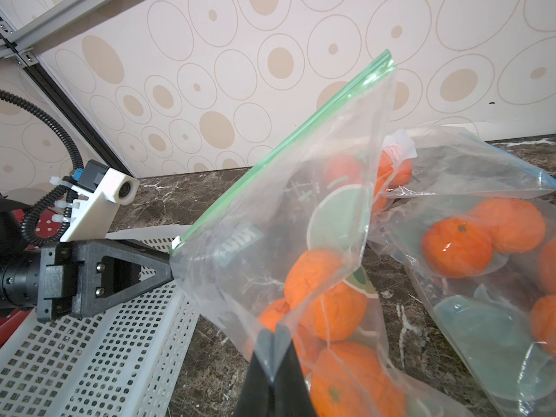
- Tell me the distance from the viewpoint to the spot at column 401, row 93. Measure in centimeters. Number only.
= 48.6
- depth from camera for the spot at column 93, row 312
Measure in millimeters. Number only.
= 210
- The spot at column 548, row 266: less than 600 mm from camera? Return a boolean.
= true
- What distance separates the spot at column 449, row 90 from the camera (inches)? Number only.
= 18.2
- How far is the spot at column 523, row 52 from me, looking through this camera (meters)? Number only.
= 0.395
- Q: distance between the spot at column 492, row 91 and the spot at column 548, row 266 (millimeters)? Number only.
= 336
